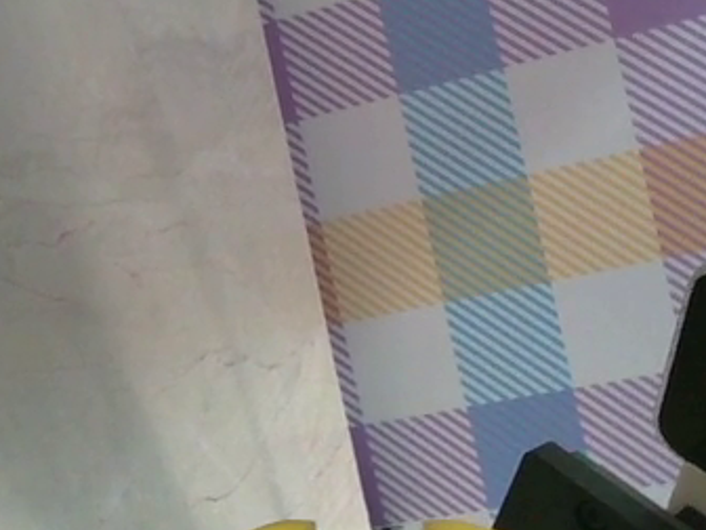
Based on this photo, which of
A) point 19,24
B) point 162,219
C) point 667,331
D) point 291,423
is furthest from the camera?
point 667,331

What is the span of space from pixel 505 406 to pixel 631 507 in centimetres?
53.5

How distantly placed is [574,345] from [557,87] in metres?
0.205

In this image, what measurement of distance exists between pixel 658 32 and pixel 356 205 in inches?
10.75

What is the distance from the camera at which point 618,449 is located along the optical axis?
0.655 metres

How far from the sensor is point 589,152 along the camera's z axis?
64.5 centimetres

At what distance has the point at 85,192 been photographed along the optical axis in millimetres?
336

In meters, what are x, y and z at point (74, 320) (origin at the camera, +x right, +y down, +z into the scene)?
(-0.105, 0.021, 0.312)

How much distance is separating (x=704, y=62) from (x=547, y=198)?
0.156 meters

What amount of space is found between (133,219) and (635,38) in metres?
0.438

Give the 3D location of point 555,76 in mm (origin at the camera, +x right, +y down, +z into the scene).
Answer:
(160, -148, 647)

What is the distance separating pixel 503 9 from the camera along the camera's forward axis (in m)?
0.653

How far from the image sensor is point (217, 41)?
1.686ft

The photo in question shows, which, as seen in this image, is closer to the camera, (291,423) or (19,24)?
(19,24)

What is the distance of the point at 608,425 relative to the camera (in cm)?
65.6

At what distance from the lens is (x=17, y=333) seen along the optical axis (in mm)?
280

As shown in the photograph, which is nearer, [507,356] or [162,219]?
[162,219]

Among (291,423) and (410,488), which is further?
(410,488)

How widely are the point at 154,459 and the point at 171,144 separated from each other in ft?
0.531

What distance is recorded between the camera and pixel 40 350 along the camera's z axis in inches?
11.39

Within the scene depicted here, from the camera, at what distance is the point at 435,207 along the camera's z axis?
677 millimetres

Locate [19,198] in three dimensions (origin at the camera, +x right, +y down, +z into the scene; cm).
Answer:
(-11.9, -2.4, 29.6)

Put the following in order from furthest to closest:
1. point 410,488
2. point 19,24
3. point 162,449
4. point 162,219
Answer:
1. point 410,488
2. point 162,219
3. point 162,449
4. point 19,24
